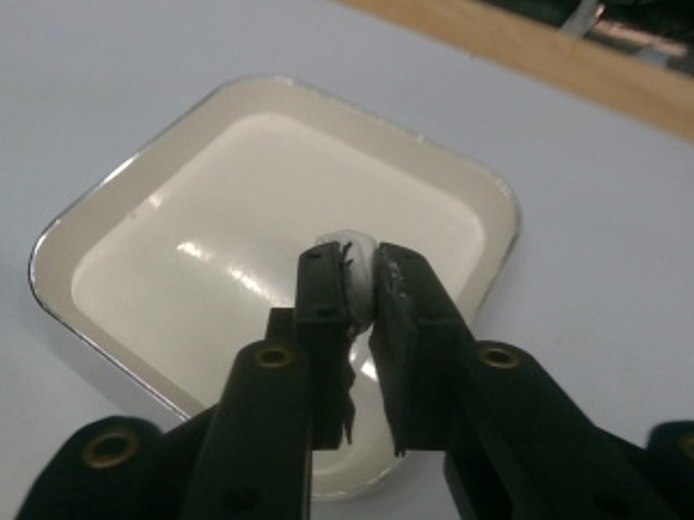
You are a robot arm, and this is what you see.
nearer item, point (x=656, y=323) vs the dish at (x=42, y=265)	the dish at (x=42, y=265)
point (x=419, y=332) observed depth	7.6cm
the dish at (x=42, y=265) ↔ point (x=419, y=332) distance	15.1cm
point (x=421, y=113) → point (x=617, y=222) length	10.6cm
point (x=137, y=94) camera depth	24.1cm
